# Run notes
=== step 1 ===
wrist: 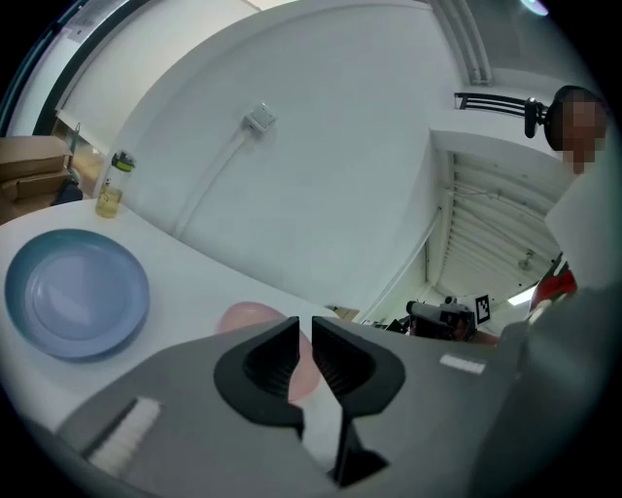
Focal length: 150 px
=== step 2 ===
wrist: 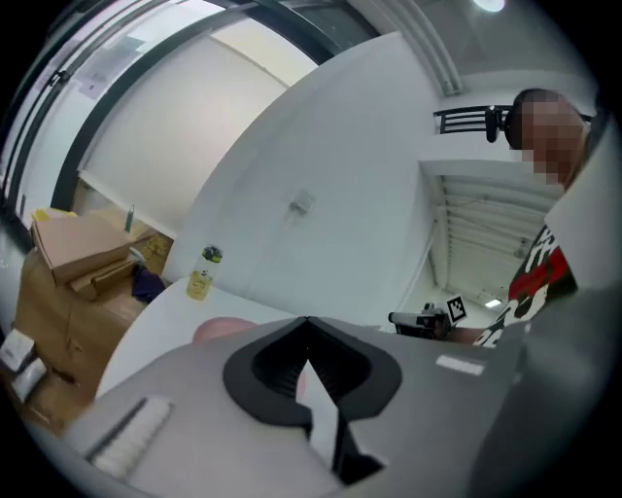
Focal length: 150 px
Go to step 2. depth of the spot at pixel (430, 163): 105cm.
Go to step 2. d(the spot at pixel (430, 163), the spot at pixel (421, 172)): 15cm.
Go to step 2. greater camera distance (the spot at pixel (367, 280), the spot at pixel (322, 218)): The spot at pixel (367, 280).
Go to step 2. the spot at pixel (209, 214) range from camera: 45cm.
